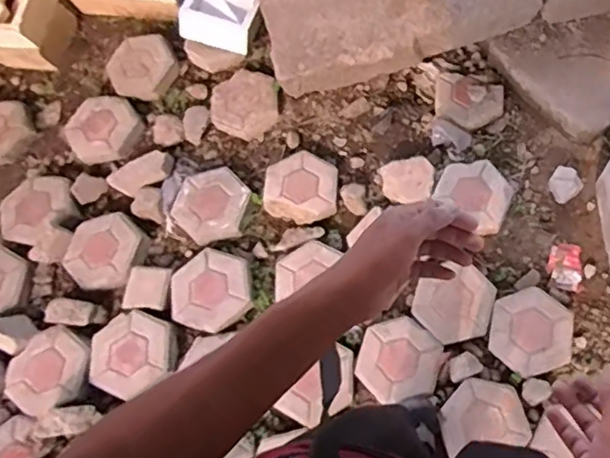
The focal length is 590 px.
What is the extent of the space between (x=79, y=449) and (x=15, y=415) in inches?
53.69

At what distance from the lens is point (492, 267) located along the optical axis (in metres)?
1.524

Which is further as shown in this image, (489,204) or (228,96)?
(228,96)

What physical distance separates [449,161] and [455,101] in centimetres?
19.7

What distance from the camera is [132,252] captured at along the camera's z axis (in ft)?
5.516

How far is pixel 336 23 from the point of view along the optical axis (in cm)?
160.4

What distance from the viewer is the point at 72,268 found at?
170.7 centimetres

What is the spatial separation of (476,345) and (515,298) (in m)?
0.156

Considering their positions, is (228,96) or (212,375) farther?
(228,96)

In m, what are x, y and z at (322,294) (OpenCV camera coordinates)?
(0.016, 0.050, 0.468)

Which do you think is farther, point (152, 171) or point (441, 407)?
point (152, 171)

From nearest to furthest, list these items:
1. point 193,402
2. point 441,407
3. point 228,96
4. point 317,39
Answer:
1. point 193,402
2. point 441,407
3. point 317,39
4. point 228,96

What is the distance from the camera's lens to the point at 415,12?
154.0cm

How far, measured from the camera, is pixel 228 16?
1835 millimetres

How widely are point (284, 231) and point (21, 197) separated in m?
0.769

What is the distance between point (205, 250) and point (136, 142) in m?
0.424

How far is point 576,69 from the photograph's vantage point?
1499 millimetres

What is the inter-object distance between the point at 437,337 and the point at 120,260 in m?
0.864

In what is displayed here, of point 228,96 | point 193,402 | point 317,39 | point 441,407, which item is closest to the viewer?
point 193,402

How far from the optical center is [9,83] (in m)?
2.015

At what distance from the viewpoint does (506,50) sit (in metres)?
1.619

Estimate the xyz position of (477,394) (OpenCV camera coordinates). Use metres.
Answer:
(0.423, 0.402, 1.409)

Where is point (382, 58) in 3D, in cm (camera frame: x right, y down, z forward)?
(22.2, -48.4, 161.3)
